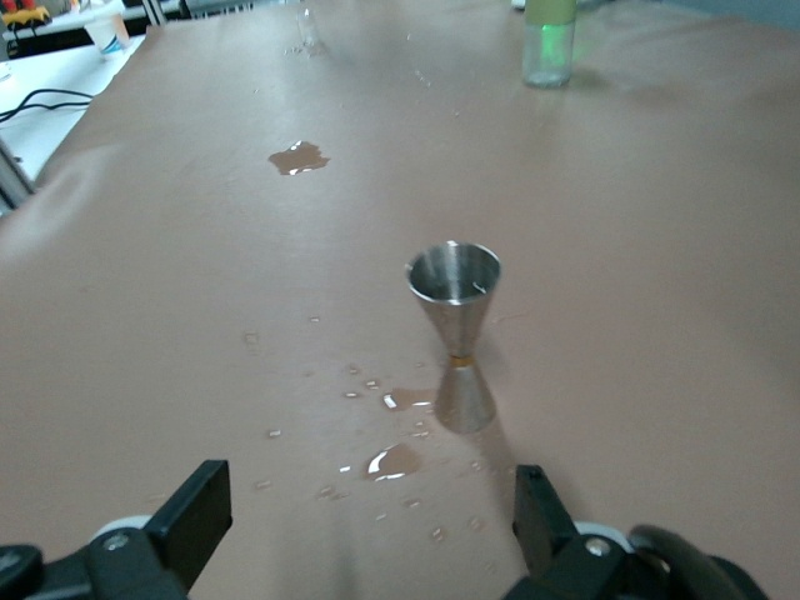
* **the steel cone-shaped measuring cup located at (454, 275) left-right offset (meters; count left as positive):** -0.038
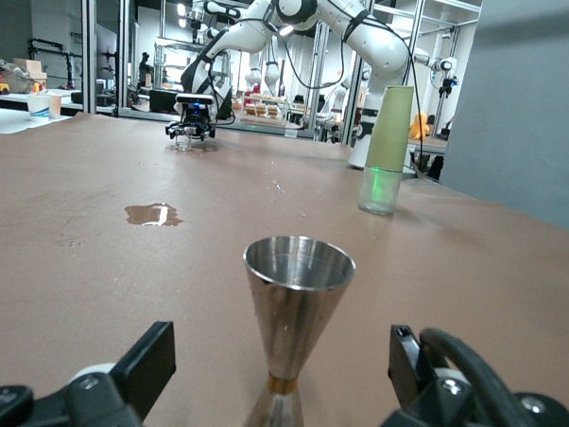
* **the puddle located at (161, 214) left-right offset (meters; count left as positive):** 0.198
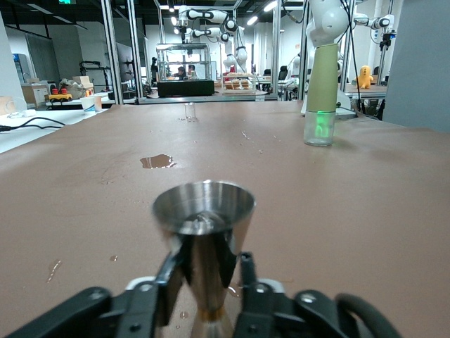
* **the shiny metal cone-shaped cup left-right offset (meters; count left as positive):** 0.001
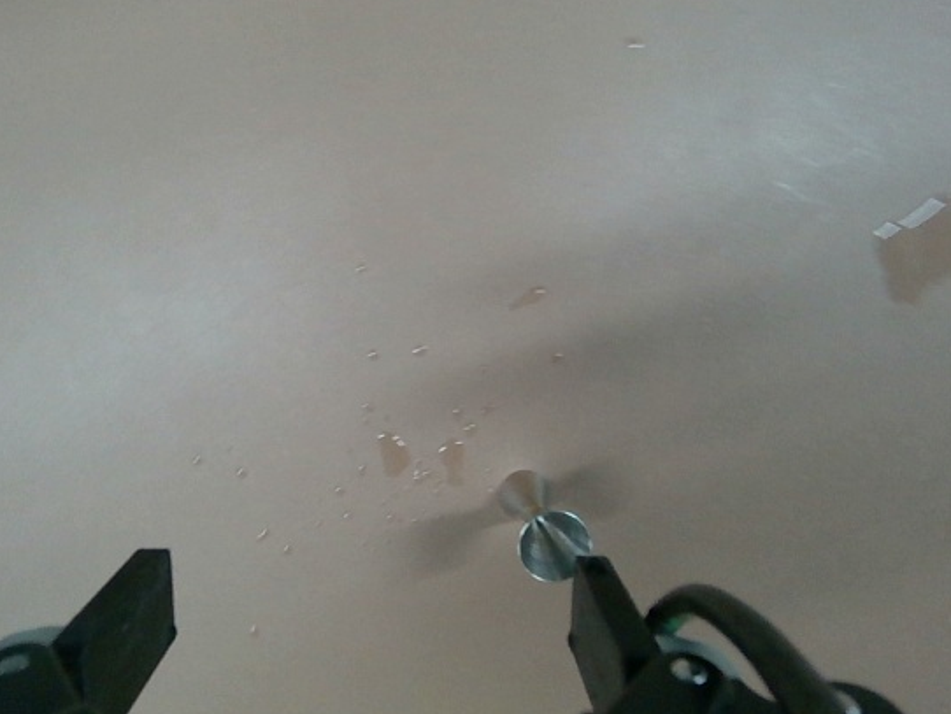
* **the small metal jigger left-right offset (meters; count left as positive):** -0.110
